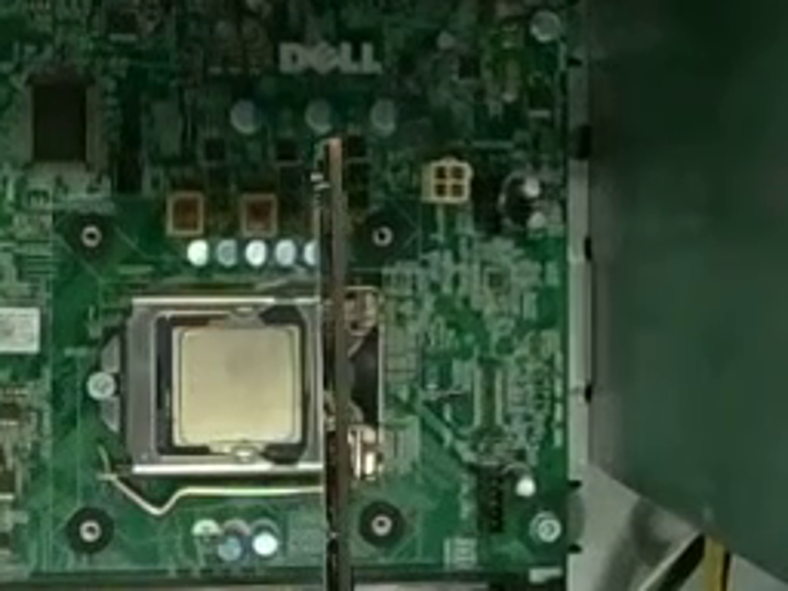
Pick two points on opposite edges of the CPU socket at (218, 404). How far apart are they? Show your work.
Actual span ≈ 4.5 cm
Opposite edges: (218, 297), (218, 475)
Span in pixels = 475 − 297 = 178 px
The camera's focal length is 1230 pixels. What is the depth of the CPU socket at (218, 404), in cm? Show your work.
Depth = focal length × actual span ÷ span in pixels = 1230 × 4.5 ÷ 178 = 31.1 cm
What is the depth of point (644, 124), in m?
0.294
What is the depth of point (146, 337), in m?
0.309
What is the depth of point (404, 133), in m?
0.320
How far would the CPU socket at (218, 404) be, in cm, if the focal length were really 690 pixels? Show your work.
Depth = focal length × actual span ÷ span in pixels = 690 × 4.5 ÷ 178 = 17.4 cm
